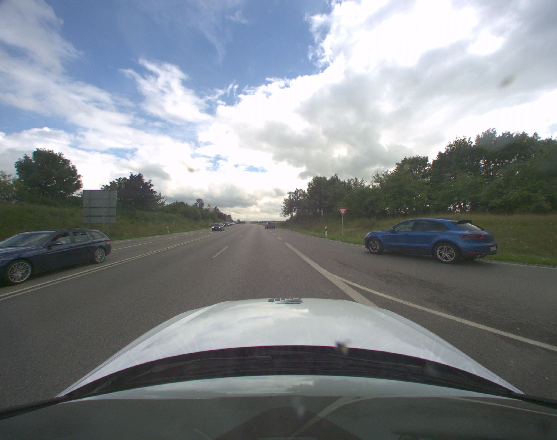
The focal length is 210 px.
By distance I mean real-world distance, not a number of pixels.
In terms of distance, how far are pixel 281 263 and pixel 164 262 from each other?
4653 millimetres

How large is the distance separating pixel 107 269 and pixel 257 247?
22.6 feet

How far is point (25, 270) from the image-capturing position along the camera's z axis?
19.2ft

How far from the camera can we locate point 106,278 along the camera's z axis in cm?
606

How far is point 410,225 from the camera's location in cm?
834

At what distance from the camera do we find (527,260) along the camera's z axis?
24.2 ft

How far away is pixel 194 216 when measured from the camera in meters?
62.3

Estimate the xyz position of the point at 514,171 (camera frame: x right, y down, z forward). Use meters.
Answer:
(19.91, -3.98, 17.85)

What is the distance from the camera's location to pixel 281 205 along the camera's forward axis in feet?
199

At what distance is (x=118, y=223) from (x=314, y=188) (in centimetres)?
3310

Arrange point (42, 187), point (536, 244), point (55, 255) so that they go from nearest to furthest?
point (55, 255) < point (536, 244) < point (42, 187)

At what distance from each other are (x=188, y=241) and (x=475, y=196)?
30.1 metres

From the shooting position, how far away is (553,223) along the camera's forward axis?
12.1 meters

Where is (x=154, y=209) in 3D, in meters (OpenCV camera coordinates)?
(-31.57, -2.34, 51.56)

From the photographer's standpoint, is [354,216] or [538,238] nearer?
[538,238]

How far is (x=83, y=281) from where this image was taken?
18.9 feet

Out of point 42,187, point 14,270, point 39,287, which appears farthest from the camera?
point 42,187

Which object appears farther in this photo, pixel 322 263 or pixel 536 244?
pixel 536 244

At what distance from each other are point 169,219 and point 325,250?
144 ft

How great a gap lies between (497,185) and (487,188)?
75cm

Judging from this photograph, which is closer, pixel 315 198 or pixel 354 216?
pixel 354 216

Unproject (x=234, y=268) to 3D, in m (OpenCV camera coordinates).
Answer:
(-1.64, 1.65, 7.04)

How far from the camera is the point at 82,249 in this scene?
307 inches
